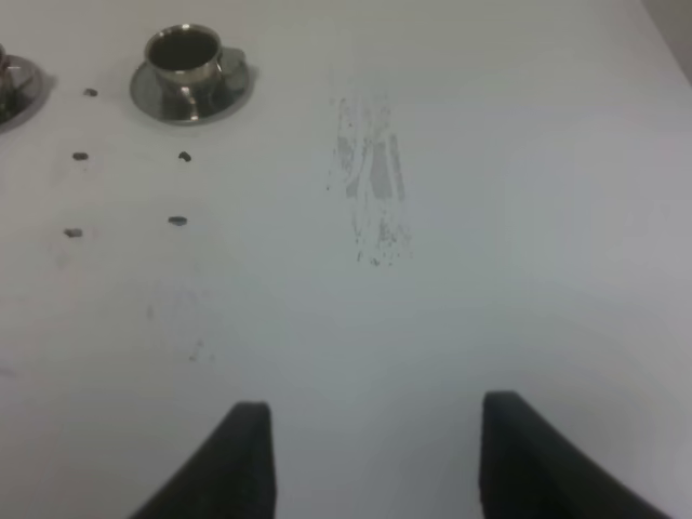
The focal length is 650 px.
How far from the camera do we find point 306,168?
479 millimetres

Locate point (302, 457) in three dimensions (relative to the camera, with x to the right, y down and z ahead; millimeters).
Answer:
(-23, 105, 353)

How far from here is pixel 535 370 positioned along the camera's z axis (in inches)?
14.90

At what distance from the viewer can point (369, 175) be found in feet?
1.547

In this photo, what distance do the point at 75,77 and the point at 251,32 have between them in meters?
0.152

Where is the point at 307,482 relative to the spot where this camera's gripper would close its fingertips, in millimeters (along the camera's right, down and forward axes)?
(-24, 85, 226)

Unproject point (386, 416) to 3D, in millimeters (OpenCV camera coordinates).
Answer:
(24, 86, 365)

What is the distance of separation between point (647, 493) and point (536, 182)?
1.244 feet

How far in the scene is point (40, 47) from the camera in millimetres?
571

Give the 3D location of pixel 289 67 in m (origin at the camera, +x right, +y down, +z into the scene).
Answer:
(-0.046, -0.164, 0.546)

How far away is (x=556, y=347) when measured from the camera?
1.269 ft

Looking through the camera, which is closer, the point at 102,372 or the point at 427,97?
the point at 102,372

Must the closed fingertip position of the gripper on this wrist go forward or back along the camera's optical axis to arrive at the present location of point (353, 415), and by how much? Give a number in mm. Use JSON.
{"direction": "forward", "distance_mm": 247}

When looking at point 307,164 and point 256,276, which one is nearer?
point 256,276

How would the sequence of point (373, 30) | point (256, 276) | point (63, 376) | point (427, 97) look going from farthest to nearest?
point (373, 30) → point (427, 97) → point (256, 276) → point (63, 376)

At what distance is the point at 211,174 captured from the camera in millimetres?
478

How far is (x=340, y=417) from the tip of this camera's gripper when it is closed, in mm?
252

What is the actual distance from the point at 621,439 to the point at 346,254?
1.058 feet

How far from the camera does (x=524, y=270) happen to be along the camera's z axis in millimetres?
419

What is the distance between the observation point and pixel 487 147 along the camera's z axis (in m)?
0.484

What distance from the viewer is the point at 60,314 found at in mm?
412

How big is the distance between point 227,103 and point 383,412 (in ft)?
0.908

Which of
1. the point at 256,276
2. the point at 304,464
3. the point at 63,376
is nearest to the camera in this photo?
the point at 304,464

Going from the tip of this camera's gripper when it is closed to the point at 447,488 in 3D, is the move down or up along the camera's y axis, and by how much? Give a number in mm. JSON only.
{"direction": "down", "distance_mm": 86}

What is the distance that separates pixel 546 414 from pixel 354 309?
12.7 cm

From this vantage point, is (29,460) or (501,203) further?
(501,203)

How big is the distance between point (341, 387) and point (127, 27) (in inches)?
15.68
